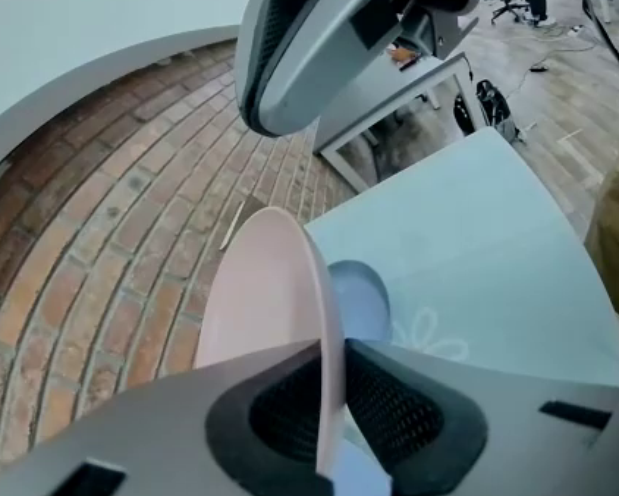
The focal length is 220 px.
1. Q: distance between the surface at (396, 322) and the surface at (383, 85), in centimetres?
around 112 centimetres
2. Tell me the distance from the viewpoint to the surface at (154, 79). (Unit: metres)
around 0.53 metres
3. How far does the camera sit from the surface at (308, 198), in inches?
around 36 inches
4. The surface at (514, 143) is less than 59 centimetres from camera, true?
nope
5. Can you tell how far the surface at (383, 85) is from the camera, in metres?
around 0.91 metres
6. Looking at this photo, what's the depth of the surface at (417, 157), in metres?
around 1.65 metres
